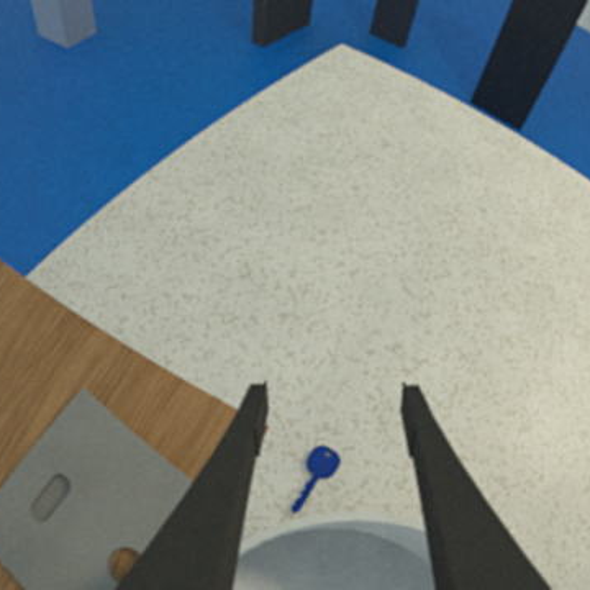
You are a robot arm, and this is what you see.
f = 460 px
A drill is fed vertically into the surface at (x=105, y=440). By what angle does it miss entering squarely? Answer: ~0°
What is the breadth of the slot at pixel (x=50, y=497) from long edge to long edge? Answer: ~17 millimeters
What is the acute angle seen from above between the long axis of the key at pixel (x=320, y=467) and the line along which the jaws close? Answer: ~61°
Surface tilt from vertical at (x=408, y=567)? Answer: ~90°
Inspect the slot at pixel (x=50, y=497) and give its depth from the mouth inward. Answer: ~7 millimeters
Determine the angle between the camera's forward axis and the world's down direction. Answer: ~31°
